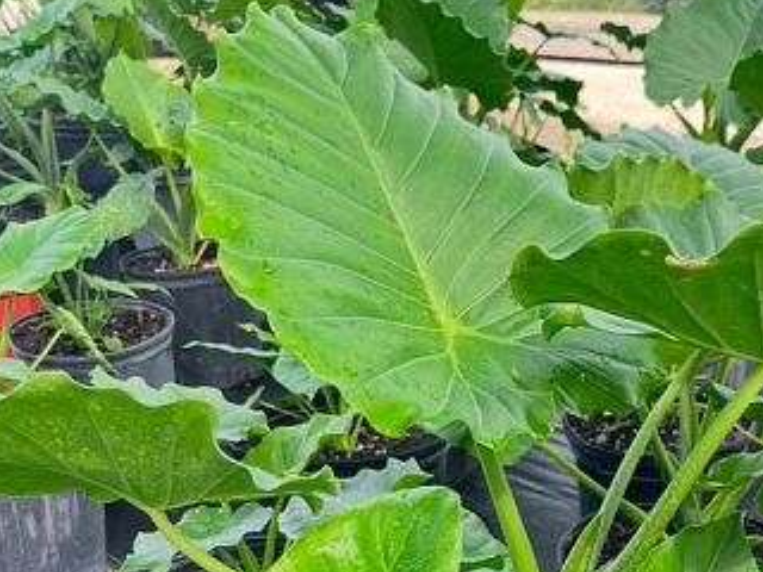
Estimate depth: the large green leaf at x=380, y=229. 125.4cm
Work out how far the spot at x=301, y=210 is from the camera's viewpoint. 120.2cm
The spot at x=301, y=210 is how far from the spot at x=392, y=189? 9.5cm
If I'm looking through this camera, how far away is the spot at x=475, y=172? 127.9cm
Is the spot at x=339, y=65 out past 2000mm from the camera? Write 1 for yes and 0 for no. 0
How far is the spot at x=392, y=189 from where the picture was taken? 126.2cm
